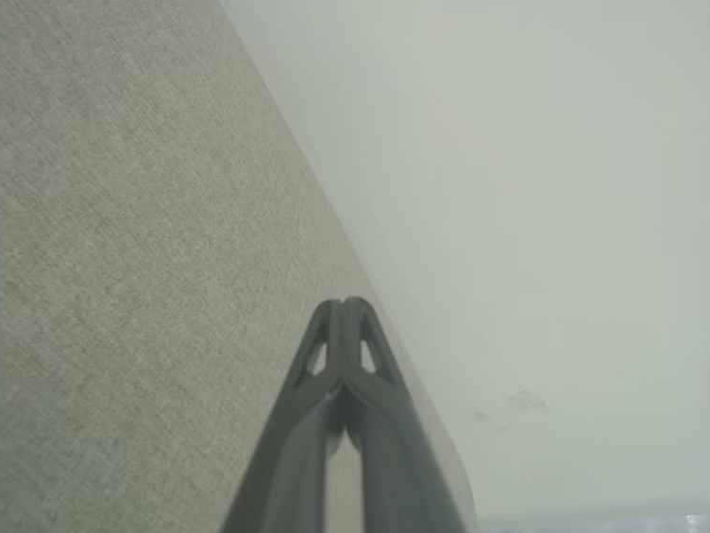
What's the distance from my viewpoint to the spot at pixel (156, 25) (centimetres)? around 25.8 cm
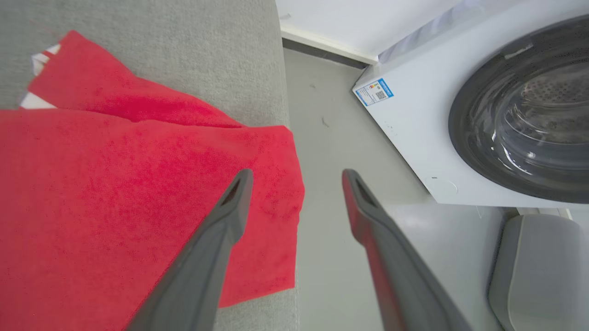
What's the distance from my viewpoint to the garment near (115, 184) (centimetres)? around 13.3 cm
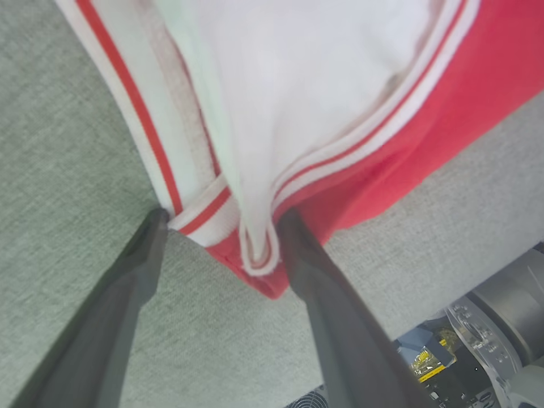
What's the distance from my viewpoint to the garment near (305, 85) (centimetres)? around 7.9 cm
